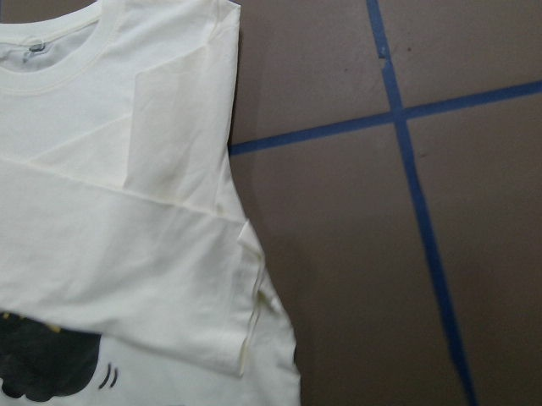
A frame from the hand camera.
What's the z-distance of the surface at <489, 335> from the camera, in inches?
10.7 in.
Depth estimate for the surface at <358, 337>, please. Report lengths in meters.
0.289 m.
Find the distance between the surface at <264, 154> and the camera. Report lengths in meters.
0.336 m.
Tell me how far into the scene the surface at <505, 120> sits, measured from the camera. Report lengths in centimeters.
30.3 cm.
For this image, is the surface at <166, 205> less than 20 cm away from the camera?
Nope.
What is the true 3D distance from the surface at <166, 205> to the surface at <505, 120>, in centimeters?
28.4 cm.
